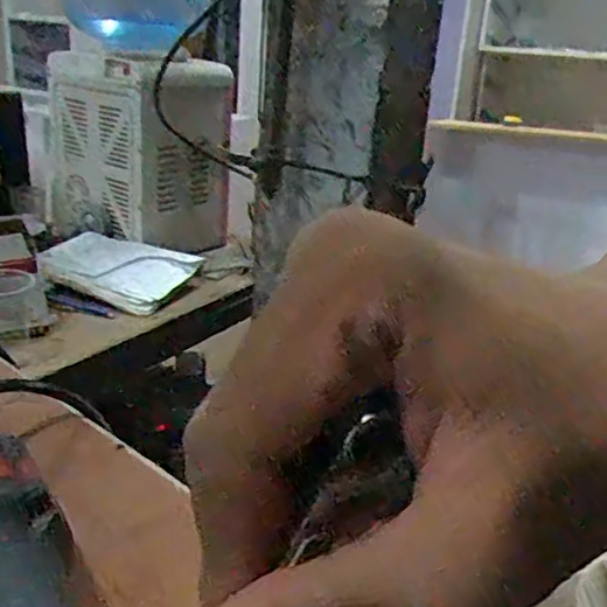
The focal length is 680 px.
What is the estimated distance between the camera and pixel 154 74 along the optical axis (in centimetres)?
112.2

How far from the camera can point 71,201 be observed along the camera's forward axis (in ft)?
4.11

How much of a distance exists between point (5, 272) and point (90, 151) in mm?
429

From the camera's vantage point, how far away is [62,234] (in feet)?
4.18

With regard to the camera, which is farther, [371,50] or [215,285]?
[215,285]

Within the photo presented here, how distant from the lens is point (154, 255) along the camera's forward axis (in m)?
1.18

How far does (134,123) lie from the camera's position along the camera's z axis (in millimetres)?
1130

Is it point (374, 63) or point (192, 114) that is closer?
point (374, 63)

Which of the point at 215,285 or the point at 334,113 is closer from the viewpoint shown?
the point at 334,113

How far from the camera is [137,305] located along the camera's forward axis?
1.06m

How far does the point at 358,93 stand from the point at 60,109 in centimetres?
56.5

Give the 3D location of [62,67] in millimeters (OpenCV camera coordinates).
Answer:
(-413, -405, 1157)

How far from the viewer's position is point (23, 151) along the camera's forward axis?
125.6cm

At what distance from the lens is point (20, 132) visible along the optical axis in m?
1.23

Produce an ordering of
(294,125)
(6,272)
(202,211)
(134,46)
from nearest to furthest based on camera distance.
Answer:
(6,272) < (294,125) < (134,46) < (202,211)

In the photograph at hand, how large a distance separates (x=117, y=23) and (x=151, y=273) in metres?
0.40

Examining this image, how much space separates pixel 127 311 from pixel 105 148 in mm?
337

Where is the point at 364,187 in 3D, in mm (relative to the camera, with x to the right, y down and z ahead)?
(88, -166, 970)

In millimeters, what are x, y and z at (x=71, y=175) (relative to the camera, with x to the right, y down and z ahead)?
(-430, -237, 1254)

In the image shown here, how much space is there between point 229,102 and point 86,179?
30.6 cm

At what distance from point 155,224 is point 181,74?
27.4cm

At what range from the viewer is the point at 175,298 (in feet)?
3.67

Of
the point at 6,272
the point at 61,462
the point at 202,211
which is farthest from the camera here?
the point at 202,211
